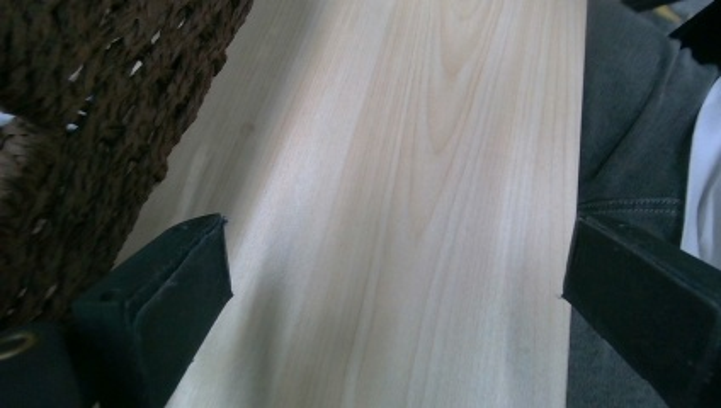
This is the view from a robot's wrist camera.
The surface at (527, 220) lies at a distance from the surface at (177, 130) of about 15.0 centimetres.
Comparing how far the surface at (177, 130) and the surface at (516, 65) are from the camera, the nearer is the surface at (177, 130).
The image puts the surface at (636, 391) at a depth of 21.3 centimetres.
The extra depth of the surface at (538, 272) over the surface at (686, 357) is 9.5 centimetres.
